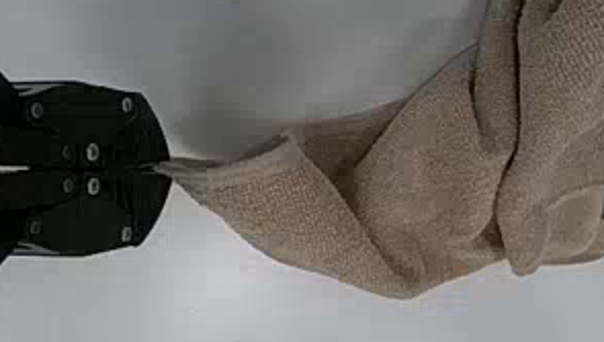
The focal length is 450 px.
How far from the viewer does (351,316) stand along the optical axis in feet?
1.155

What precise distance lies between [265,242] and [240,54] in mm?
94

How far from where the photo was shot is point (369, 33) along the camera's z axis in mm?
231

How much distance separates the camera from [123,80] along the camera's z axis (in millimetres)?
219

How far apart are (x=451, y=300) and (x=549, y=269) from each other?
0.092m

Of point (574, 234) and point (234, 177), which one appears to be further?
point (574, 234)

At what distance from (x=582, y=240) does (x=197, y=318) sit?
277mm

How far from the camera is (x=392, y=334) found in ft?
1.237

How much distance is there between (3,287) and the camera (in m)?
0.269

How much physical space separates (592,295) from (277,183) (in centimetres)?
37.8

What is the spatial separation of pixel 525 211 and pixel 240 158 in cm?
17.3

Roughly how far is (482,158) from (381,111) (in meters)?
0.062

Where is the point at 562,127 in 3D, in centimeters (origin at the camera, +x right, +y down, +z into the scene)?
(12.7, -2.1, 21.0)

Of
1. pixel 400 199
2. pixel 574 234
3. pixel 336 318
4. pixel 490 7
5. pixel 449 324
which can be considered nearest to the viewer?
pixel 490 7

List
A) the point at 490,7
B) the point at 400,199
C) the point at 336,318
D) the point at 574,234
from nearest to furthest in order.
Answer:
the point at 490,7
the point at 400,199
the point at 574,234
the point at 336,318

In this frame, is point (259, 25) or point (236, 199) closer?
point (236, 199)

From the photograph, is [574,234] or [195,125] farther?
[574,234]

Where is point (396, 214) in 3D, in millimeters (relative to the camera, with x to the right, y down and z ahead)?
(56, 25, 262)

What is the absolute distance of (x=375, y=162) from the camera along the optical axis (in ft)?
0.836

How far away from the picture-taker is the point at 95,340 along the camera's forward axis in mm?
308

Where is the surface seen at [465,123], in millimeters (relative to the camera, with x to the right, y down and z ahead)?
(89, -26, 238)

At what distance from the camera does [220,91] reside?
0.761ft

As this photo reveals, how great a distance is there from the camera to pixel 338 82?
9.55 inches
